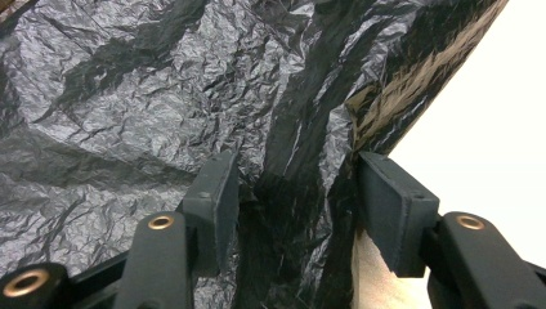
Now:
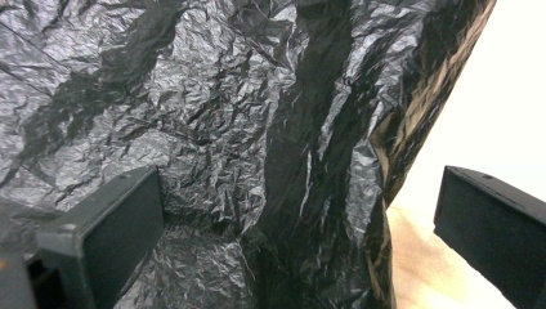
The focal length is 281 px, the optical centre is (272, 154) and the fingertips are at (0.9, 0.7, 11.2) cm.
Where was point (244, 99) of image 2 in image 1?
[256, 78]
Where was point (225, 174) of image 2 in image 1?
[230, 141]
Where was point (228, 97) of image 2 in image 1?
[242, 73]
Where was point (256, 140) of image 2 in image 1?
[262, 116]
